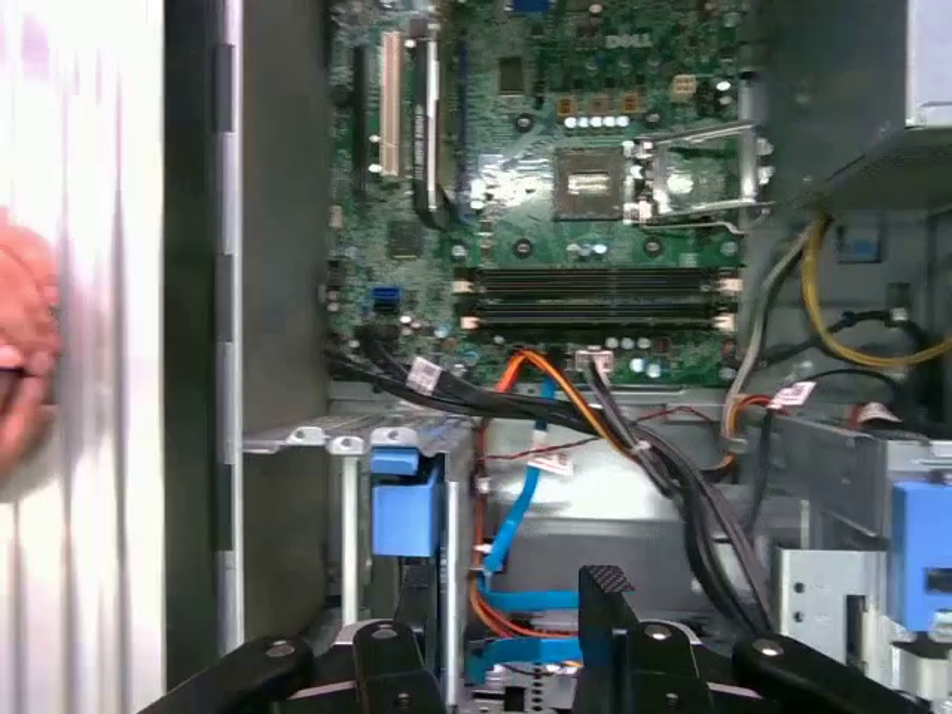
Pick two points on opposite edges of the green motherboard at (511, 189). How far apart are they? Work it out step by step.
Physical size ≈ 23.8 cm
Opposite edges: (334, 186), (737, 194)
Size in the image = √((737 - 334)² + (194 - 186)²) = 403 px
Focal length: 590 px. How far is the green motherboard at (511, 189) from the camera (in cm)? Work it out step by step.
Depth = focal length × physical size / size in the image = 590 × 23.8 / 403 = 34.8 cm
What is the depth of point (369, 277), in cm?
36.2
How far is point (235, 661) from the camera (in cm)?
10.0
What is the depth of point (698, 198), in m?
0.338
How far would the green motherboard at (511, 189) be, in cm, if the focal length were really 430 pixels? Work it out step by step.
Depth = focal length × physical size / size in the image = 430 × 23.8 / 403 = 25.4 cm
